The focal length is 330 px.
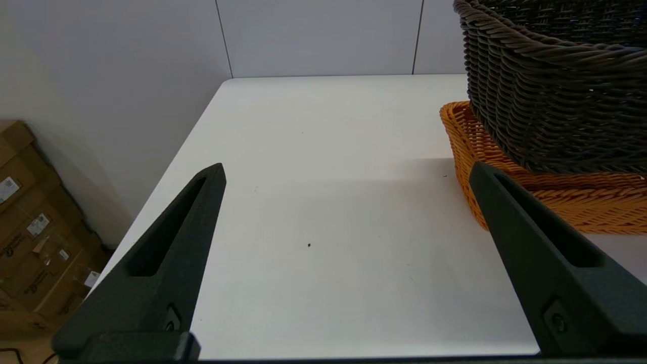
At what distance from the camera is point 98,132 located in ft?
2.605

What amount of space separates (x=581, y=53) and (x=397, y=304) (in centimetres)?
24.4

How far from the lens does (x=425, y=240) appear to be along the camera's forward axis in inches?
14.45

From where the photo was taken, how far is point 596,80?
22.0 centimetres

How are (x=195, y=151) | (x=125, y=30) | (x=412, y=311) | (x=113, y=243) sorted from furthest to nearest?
(x=113, y=243)
(x=125, y=30)
(x=195, y=151)
(x=412, y=311)

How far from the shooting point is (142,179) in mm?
901

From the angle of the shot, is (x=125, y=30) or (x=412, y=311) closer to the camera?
(x=412, y=311)

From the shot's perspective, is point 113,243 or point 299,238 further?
point 113,243

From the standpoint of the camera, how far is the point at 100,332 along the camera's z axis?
0.060 metres

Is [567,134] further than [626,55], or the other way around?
[567,134]

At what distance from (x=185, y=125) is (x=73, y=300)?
728 mm

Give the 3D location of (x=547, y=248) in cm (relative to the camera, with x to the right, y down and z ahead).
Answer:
(5.4, 1.5, 7.9)

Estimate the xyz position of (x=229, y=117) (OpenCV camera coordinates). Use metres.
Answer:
(-0.174, -0.122, 0.572)

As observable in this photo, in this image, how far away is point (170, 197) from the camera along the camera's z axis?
42.3cm

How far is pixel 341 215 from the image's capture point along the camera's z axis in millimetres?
397

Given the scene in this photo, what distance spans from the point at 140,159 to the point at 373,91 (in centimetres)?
63.1

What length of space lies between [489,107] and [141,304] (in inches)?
12.44

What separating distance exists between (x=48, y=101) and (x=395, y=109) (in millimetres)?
773

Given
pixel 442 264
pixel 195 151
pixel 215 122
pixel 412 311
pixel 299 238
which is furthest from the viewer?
pixel 215 122

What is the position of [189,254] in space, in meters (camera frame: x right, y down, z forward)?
(-0.037, 0.018, 0.086)

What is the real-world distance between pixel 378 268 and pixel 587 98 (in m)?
0.228

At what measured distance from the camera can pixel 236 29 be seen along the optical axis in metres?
0.630

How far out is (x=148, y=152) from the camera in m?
0.836
